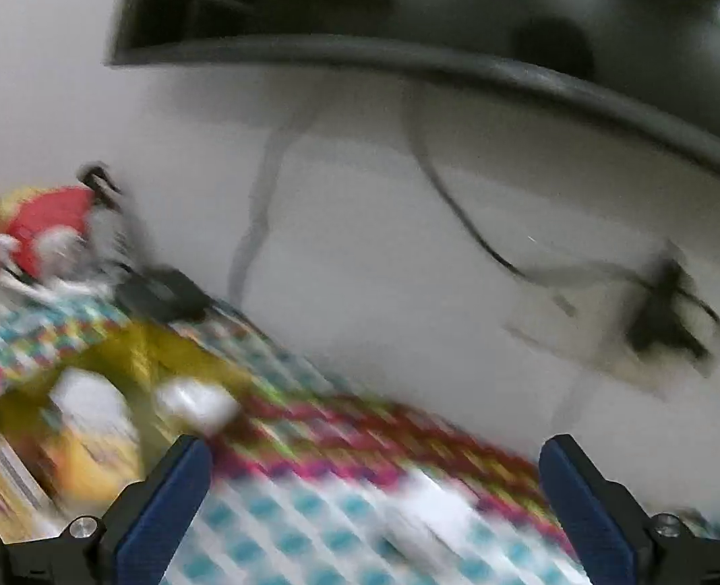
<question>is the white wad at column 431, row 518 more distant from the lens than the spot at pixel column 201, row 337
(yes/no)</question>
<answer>no</answer>
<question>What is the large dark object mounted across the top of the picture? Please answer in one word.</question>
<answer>Television</answer>
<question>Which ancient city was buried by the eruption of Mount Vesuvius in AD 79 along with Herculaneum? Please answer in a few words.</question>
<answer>The Roman city of Pompeii</answer>
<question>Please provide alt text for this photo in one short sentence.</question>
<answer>A blurry view from a gripper shows a colourful patterned cloth and assorted items against a pale wall, beneath a dark screen.</answer>
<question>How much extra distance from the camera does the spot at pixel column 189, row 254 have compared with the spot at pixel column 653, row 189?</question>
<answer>Roughly 10.1 inches farther from the camera.</answer>
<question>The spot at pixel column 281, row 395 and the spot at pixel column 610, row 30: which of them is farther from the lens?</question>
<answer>My answer is the spot at pixel column 281, row 395.</answer>
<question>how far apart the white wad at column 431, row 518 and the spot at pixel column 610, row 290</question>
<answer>Best guess: 8.9 inches.</answer>
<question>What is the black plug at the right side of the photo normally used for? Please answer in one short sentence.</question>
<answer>It is used to connect an electrical device to the mains power supply.</answer>
